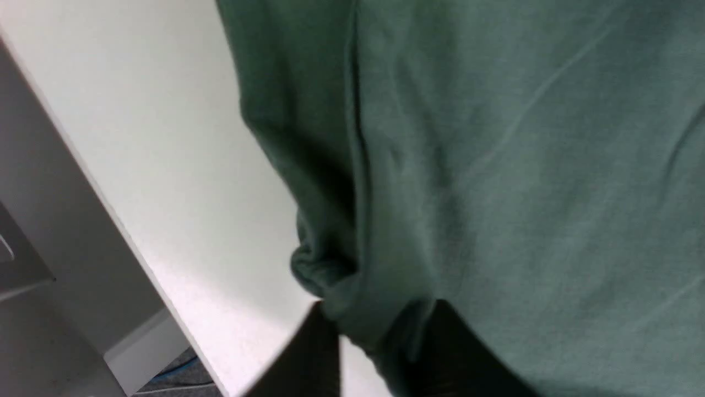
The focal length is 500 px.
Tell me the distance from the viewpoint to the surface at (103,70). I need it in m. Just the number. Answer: 0.109
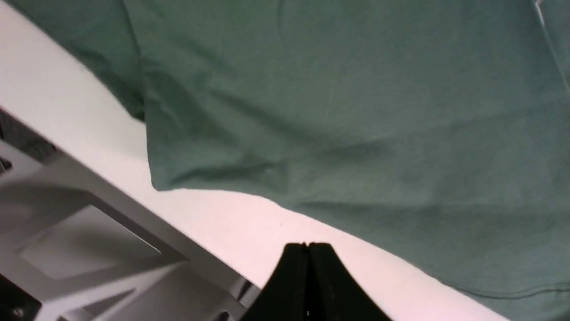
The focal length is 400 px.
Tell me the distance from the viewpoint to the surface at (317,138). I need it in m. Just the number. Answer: 0.218
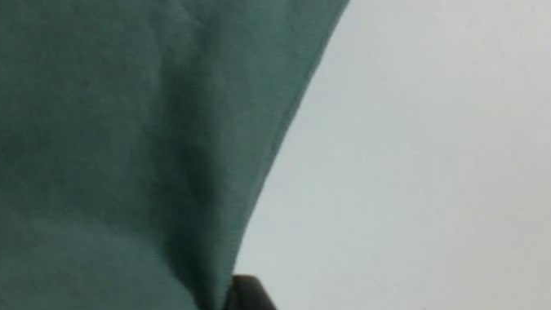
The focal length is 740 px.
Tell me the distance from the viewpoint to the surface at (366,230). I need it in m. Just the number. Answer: 0.177
